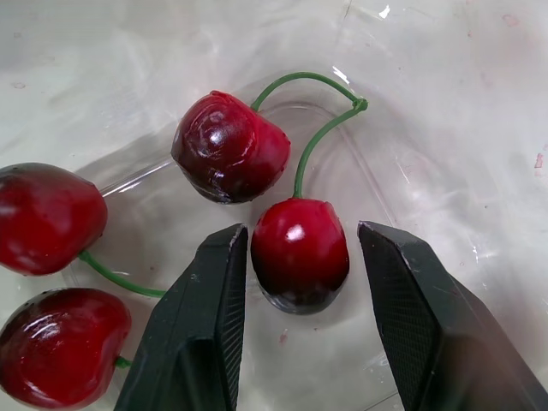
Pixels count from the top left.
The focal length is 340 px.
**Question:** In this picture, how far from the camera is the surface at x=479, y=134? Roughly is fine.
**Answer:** 0.11 m.

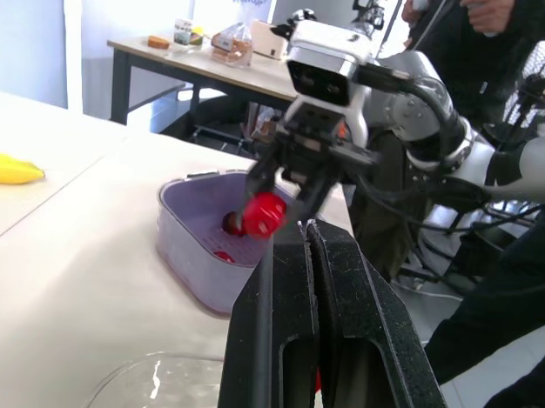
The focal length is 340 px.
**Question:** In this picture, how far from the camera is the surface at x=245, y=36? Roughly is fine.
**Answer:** 1.27 m.

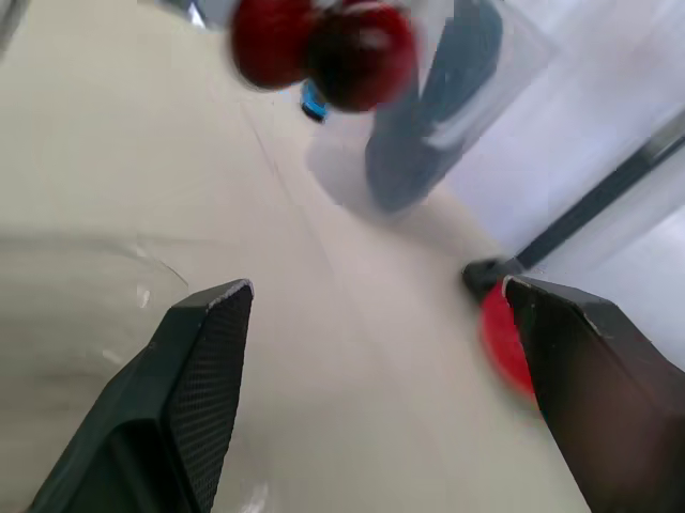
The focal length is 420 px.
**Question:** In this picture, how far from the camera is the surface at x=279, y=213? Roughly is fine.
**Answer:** 0.41 m.

